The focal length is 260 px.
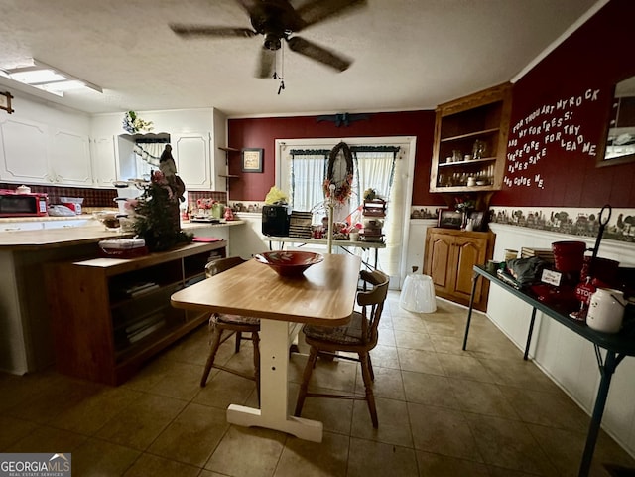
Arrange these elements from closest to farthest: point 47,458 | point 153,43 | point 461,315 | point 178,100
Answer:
point 47,458 → point 153,43 → point 461,315 → point 178,100

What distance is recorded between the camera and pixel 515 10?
168 centimetres

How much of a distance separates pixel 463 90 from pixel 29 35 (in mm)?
4045

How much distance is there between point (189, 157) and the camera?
379 cm

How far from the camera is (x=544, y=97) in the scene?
2115 millimetres

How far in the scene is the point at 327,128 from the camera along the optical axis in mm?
3691

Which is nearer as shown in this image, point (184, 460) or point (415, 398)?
point (184, 460)

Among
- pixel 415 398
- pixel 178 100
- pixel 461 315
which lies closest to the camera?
pixel 415 398

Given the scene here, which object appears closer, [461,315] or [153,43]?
[153,43]

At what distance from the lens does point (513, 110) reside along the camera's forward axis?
101 inches

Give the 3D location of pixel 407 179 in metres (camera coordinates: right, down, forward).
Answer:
(1.25, -0.82, 3.56)

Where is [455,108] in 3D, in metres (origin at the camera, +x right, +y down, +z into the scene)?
(1.67, -1.56, 3.08)

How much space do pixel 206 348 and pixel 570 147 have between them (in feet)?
10.2

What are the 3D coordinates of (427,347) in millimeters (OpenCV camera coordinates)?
(940, 931, 2191)

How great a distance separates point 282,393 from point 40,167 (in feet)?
14.7

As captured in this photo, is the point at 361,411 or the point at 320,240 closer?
the point at 361,411

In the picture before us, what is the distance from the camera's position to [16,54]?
2318 mm

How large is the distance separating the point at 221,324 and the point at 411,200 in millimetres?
2969

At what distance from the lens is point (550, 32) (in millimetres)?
1896

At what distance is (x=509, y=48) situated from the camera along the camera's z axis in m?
2.10

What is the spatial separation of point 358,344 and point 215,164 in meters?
3.41

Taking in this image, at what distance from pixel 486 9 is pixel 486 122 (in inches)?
67.6

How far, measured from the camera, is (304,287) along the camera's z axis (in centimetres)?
127
